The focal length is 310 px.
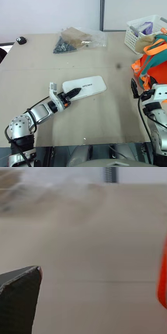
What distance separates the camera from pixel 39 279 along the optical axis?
0.10 meters

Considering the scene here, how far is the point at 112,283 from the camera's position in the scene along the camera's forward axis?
0.29 m

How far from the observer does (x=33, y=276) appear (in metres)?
0.10

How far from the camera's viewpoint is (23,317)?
8.7 cm

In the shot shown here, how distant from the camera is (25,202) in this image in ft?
1.69

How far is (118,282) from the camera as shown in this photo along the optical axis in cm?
28.9

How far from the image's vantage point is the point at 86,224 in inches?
18.24

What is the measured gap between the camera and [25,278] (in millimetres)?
90
